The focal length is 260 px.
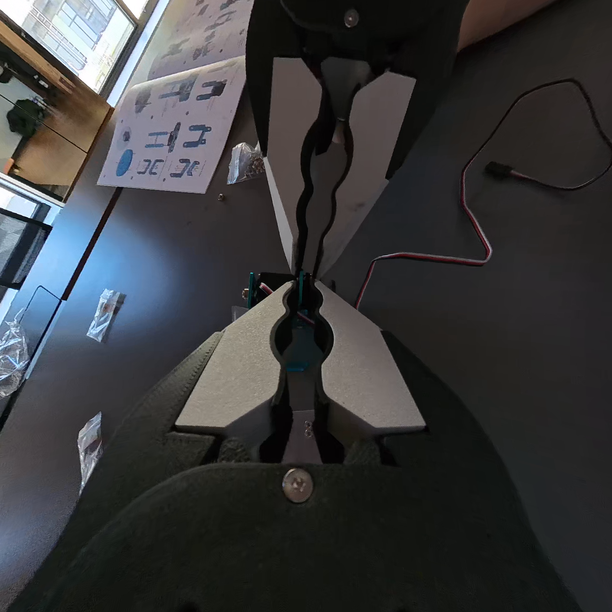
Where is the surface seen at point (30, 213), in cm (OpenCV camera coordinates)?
(-263.0, -88.0, 244.8)

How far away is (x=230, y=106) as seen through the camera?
31.3cm

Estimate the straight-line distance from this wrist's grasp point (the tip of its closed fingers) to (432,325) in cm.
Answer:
8.6

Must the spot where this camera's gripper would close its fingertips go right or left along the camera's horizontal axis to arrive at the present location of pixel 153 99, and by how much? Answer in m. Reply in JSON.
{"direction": "left", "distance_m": 0.234}

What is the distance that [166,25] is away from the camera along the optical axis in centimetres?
49.5

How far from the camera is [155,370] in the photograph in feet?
0.845

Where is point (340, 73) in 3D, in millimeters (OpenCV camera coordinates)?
(17, -118, 131)

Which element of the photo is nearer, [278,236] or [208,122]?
[278,236]

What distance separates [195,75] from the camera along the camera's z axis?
0.361 meters

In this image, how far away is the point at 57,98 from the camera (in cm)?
401.3

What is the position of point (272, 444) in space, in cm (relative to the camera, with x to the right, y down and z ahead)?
(-2.4, 10.0, 18.5)

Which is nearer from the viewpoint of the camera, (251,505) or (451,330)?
(251,505)

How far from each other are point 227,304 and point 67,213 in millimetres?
447

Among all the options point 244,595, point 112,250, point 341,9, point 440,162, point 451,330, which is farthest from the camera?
point 112,250

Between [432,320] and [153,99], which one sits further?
[153,99]

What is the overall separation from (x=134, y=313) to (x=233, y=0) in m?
0.504

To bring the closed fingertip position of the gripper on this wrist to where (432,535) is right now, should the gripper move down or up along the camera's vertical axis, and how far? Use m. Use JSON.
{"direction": "down", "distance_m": 0.053}

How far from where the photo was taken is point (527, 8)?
0.604 ft

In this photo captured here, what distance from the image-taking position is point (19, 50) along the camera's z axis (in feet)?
10.088

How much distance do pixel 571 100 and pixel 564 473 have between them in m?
0.219

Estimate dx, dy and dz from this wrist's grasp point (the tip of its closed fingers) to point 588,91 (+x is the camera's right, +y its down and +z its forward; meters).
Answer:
(0.178, -0.120, 0.008)

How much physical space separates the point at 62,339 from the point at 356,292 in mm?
404

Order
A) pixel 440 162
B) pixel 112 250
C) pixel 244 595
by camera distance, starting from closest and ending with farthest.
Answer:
pixel 244 595 → pixel 440 162 → pixel 112 250

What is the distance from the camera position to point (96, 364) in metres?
0.301

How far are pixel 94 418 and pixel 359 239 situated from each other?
327 mm

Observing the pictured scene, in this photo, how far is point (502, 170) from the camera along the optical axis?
0.167 meters

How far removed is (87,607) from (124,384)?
28.5cm
